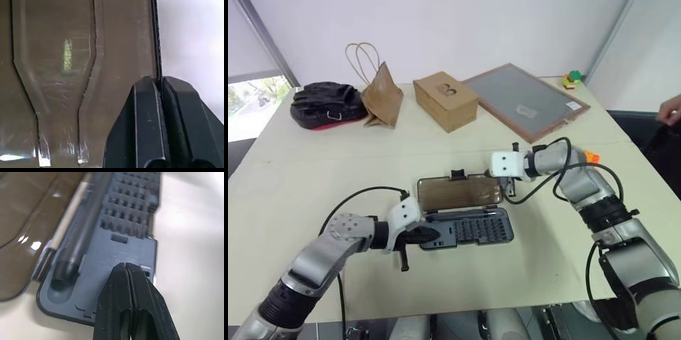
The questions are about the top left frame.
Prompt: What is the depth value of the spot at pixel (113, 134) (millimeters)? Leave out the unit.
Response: 67

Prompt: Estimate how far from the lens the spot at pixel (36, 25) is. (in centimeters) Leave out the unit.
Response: 12.5

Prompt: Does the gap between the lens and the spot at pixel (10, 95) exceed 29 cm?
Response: Nope

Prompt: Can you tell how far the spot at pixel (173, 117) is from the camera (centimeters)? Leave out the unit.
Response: 6.9

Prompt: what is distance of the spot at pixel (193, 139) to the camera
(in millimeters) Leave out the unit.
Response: 61

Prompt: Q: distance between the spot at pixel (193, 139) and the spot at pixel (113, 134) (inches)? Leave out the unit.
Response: 0.8

